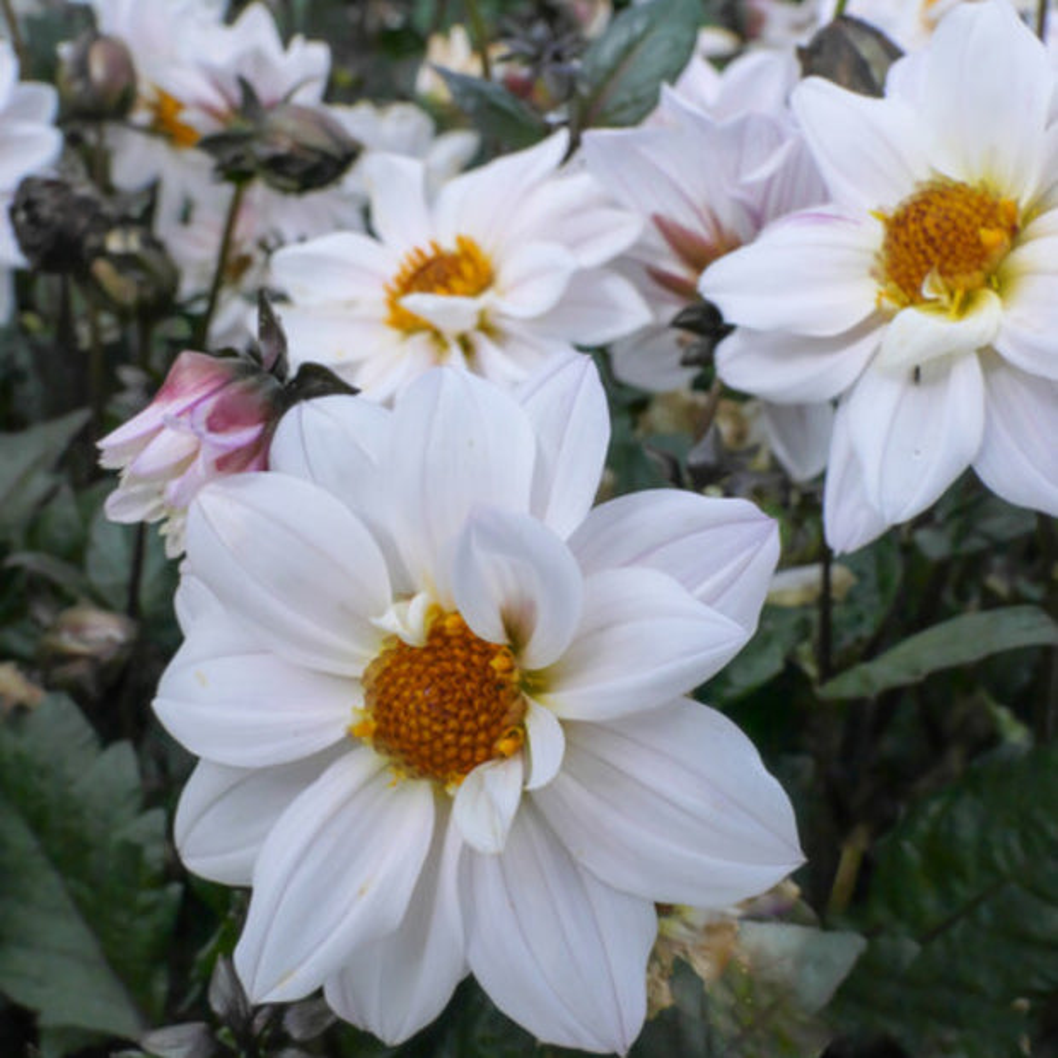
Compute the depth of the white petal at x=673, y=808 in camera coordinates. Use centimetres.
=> The depth of the white petal at x=673, y=808 is 33.3 cm.
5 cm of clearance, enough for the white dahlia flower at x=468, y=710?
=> no
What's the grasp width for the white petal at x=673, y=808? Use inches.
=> Side to side, the width of the white petal at x=673, y=808 is about 1.1 in.
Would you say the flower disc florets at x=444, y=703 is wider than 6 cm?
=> no
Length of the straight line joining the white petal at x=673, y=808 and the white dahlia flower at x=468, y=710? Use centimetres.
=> The white petal at x=673, y=808 and the white dahlia flower at x=468, y=710 sit about 3.3 cm from each other.
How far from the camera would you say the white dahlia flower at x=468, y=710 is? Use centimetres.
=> The white dahlia flower at x=468, y=710 appears at a camera distance of 34.5 cm.
